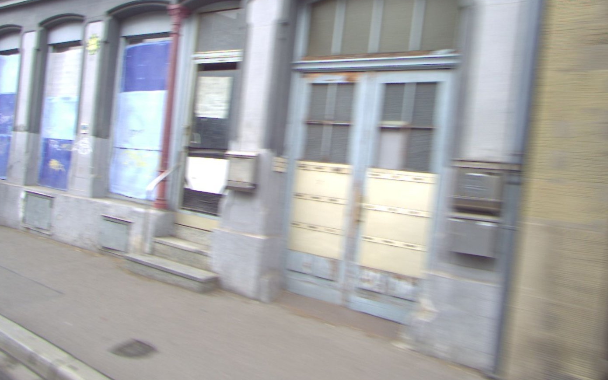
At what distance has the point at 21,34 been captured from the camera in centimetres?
773

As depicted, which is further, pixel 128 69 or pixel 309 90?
pixel 128 69

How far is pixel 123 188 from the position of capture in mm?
6360

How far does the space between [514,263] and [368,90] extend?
2.13m

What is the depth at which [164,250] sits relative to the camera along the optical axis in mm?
5355

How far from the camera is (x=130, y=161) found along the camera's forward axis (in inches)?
249

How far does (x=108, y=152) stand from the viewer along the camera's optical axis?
6506mm

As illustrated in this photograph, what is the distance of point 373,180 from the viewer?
4348 mm

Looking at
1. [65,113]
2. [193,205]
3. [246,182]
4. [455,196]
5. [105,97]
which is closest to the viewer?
[455,196]

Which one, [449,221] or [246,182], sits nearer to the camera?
[449,221]

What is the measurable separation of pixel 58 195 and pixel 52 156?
90cm

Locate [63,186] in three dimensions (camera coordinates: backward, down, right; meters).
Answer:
(-7.05, -0.04, -3.87)

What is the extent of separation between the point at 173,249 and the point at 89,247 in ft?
5.73

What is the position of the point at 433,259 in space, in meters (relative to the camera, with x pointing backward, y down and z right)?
(-4.00, 0.63, 1.21)

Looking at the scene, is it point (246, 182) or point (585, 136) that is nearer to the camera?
point (585, 136)

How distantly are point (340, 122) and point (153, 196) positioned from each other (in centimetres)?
288

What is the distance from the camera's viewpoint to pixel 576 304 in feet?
9.74

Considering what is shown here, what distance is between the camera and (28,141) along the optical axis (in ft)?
24.2

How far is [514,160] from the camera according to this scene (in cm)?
330

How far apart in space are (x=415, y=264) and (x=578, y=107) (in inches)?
72.9

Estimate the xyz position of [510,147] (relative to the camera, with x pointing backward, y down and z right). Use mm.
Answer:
(-3424, -326, 1651)

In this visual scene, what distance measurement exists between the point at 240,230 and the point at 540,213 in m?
2.97

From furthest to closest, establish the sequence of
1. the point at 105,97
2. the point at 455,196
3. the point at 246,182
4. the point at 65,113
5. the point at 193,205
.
the point at 65,113
the point at 105,97
the point at 193,205
the point at 246,182
the point at 455,196
